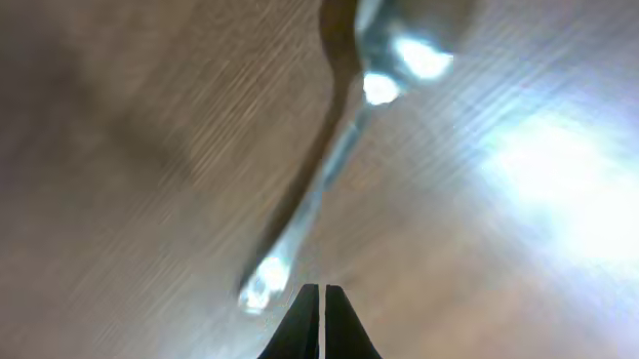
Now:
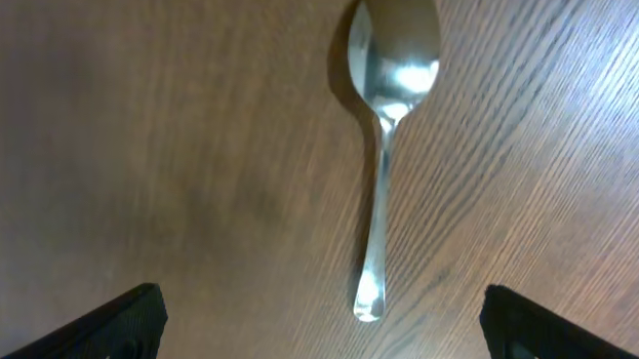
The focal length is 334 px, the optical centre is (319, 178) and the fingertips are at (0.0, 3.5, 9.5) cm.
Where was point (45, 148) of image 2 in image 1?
out of view
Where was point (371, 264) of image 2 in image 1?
[283, 250]
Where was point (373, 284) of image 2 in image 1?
[277, 272]
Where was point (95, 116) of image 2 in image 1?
out of view
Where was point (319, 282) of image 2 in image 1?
[209, 254]
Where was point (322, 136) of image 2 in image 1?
[282, 76]
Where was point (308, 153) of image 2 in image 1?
[255, 91]
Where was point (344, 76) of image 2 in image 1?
[345, 6]
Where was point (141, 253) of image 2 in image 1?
out of view
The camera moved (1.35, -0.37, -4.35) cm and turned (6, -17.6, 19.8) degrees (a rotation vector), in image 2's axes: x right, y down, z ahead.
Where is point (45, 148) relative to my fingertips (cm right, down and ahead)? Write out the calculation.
Match in image 1: out of view, so can't triangulate
Depth by eye ~ 19.3 cm
Right of the camera ~ -16.0 cm
Down from the camera ~ -1.8 cm
Offset = (right, down, depth) - fingertips = (-16.0, -1.8, 19.3) - (0.0, 3.5, 9.5) = (-16.0, -5.3, 9.8) cm
Between the fingers? no
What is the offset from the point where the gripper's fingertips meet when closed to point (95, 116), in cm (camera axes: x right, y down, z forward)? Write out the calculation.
Match in image 1: out of view, so can't triangulate
Depth by eye ~ 18.4 cm
Right of the camera = (x - centre x) * depth / focal length = (95 - 319) * 18.4 / 334 = -12.3 cm
Down from the camera = (y - centre y) * depth / focal length = (116 - 178) * 18.4 / 334 = -3.4 cm
Offset = (right, down, depth) - fingertips = (-12.3, -3.4, 18.4) - (0.0, 3.5, 9.5) = (-12.3, -6.9, 8.9) cm
Between the fingers? no
